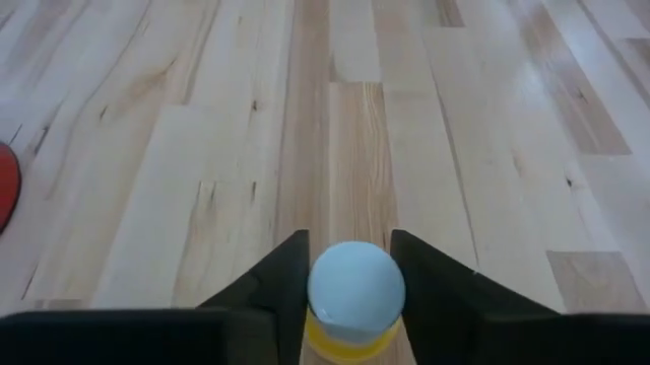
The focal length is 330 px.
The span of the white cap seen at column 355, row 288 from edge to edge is 2.6 cm.
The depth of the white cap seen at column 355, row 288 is 8.9 cm.
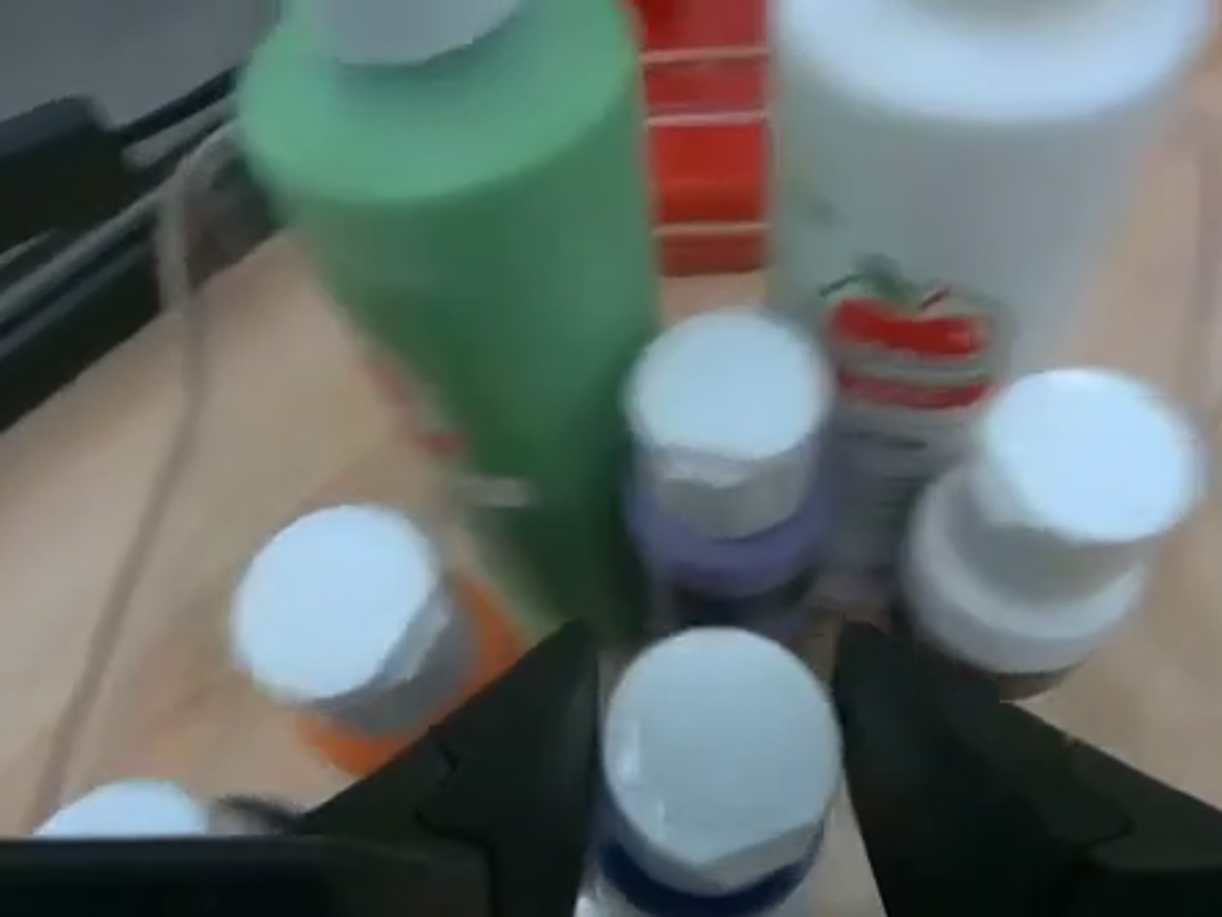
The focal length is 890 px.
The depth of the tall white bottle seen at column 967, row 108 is 9.5 cm.
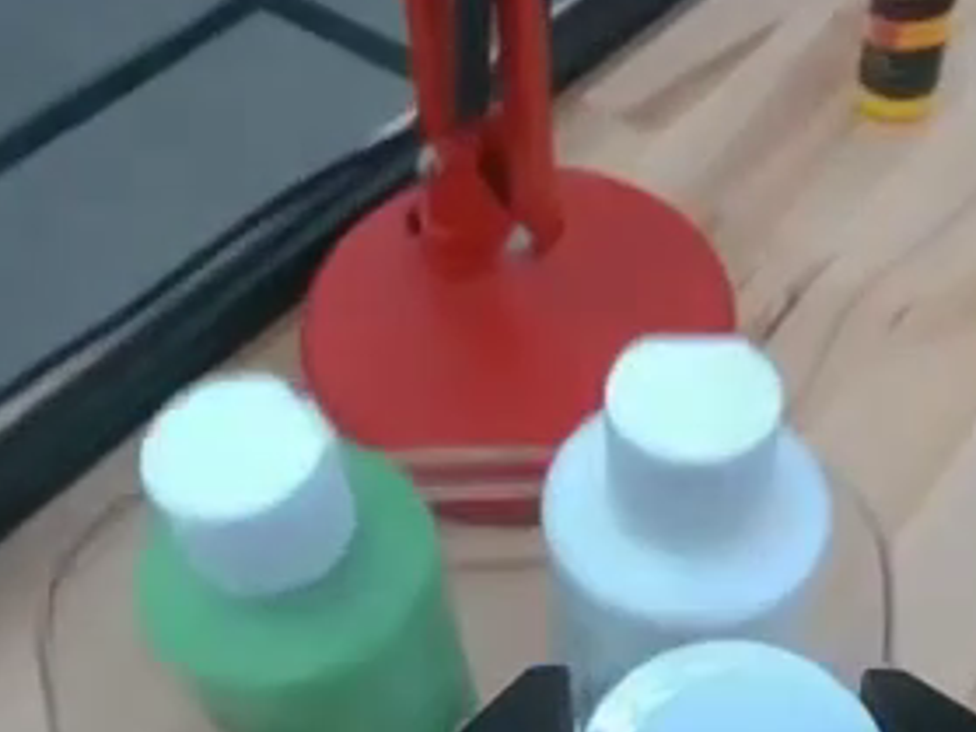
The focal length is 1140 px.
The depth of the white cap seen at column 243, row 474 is 16.1 cm.
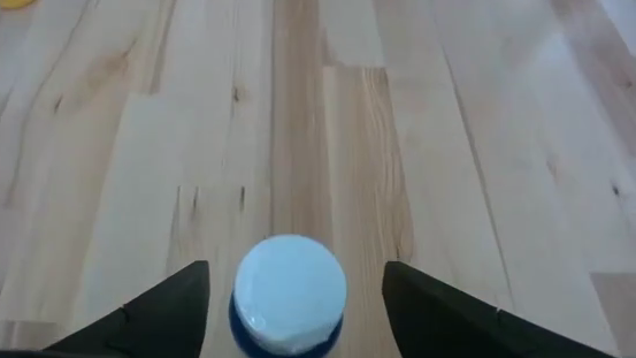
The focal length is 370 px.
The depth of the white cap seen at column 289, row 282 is 8.8 cm.
